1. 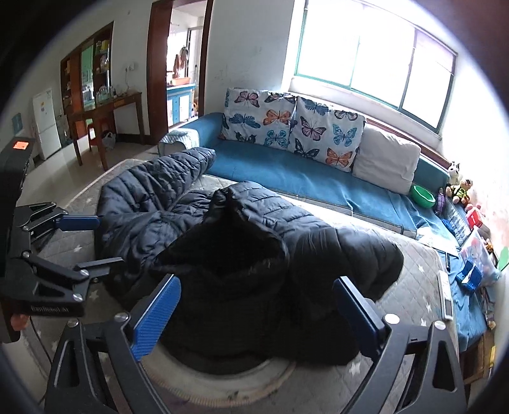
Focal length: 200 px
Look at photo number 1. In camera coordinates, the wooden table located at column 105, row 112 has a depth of 1.4 m.
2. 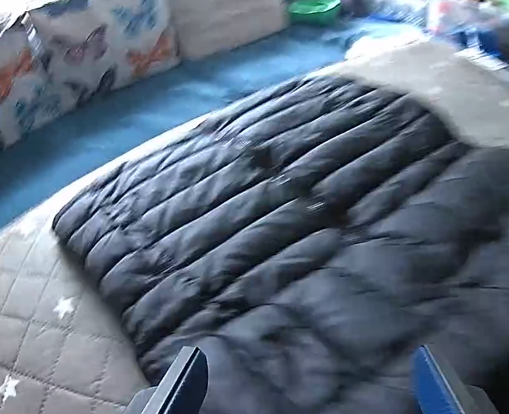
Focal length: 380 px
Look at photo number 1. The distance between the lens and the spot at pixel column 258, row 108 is 1.4 m.
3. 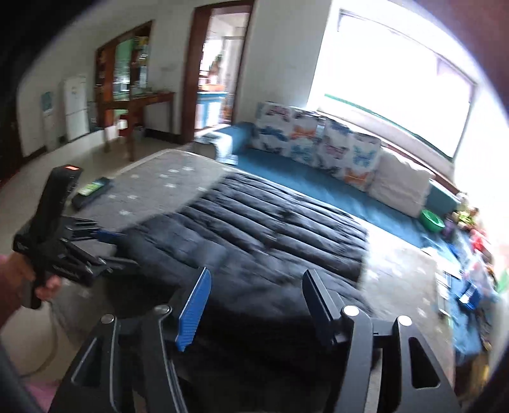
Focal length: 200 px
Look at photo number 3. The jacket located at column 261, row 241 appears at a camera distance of 0.4 m.
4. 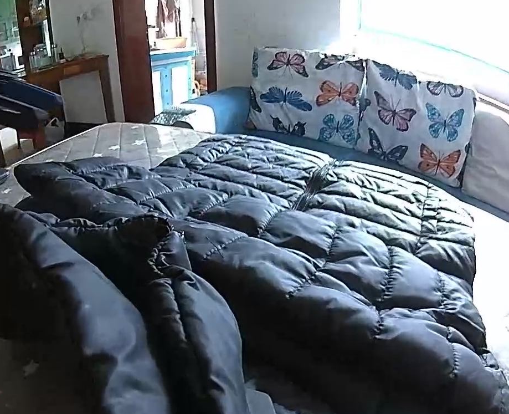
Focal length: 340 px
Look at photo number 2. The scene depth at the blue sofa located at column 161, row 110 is 1.3 m.
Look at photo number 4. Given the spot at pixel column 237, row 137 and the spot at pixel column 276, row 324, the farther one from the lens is the spot at pixel column 237, row 137.
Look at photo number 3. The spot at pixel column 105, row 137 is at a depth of 2.4 m.
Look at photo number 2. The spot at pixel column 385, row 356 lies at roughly 0.2 m from the camera.
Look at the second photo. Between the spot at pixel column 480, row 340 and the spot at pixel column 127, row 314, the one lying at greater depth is the spot at pixel column 127, row 314.
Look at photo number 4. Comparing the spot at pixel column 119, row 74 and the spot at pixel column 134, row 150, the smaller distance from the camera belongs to the spot at pixel column 134, row 150.
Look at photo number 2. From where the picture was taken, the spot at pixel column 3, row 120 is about 1.2 m away.
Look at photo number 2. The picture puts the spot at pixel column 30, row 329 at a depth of 0.3 m.
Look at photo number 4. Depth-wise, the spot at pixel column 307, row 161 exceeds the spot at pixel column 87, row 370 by 0.4 m.
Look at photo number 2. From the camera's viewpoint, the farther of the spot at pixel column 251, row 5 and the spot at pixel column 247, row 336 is the spot at pixel column 251, row 5.
